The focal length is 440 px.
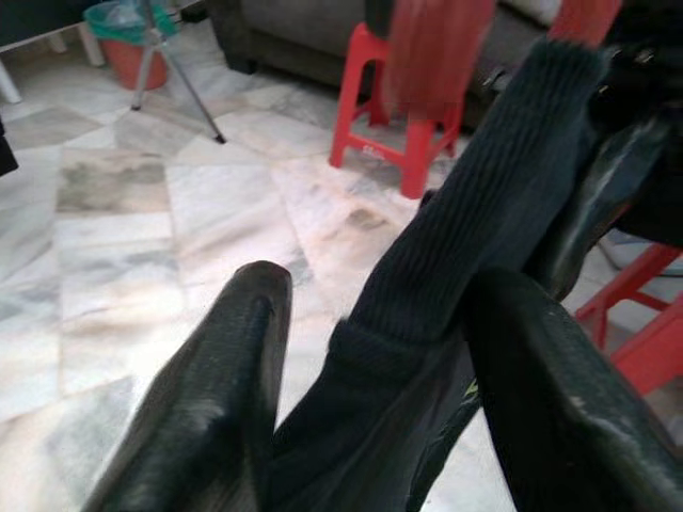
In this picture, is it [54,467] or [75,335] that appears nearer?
[54,467]

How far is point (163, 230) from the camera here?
1155 mm

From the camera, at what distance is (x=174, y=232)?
115.4 cm

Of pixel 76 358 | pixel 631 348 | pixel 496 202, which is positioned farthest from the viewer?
pixel 76 358

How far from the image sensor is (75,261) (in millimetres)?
1067

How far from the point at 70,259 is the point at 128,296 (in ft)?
0.675

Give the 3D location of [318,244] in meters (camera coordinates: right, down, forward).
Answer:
(-0.068, -0.023, 1.151)

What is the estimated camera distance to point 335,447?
0.276 ft

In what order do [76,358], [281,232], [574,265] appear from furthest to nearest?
1. [281,232]
2. [76,358]
3. [574,265]

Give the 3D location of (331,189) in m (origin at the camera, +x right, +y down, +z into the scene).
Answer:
(-0.038, -0.195, 1.311)

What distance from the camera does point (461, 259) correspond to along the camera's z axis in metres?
0.078

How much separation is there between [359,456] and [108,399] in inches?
36.91

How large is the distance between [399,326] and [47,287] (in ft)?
3.855

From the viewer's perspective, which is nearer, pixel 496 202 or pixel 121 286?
pixel 496 202

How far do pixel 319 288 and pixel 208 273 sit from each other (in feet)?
0.913

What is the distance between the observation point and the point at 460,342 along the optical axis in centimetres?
9.7

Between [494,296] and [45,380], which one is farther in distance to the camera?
[45,380]

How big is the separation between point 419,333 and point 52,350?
1.063m

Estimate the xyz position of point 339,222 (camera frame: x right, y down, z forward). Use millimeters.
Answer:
(-12, -87, 1216)

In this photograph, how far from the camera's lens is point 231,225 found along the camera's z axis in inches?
46.51

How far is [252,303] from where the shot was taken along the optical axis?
76mm

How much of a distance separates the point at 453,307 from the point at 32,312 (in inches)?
45.38

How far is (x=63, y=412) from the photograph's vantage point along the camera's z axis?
0.833 meters
